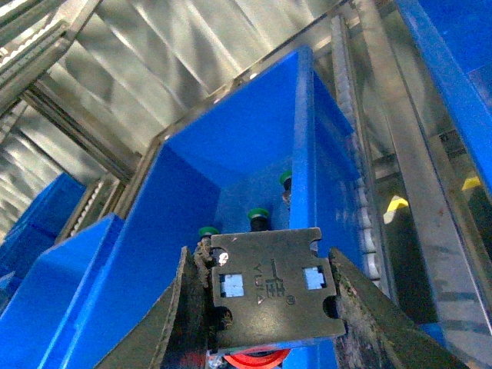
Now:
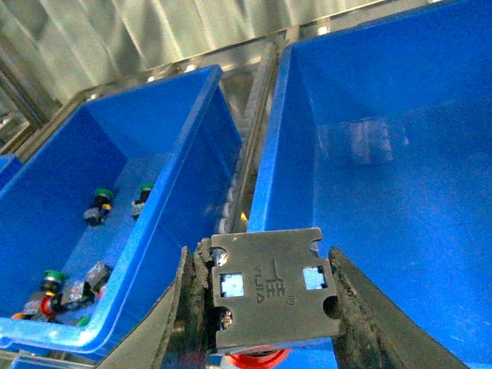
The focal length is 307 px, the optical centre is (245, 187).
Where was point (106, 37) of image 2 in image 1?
[164, 77]
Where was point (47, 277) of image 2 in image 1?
hidden
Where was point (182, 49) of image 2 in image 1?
[240, 62]
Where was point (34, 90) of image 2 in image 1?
[116, 148]
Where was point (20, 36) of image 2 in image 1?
[95, 105]
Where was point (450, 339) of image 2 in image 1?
out of view
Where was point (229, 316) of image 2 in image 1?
moved
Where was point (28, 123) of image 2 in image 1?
[118, 180]
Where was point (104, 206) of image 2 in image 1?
hidden
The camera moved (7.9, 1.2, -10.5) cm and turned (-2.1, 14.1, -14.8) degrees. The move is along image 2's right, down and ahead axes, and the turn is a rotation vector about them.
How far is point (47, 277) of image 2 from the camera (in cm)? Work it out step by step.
In image 1: hidden, so can't triangulate
Depth ≈ 50.9 cm
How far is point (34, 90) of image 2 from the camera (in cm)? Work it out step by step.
In image 1: (116, 148)
Lens distortion: small
Without the rotation = (116, 148) rotated by (2.1, -14.1, 14.8) degrees = (33, 83)
Disparity in y = 83 − 90 = -7 px, too small to triangulate
Depth ≈ 117.0 cm
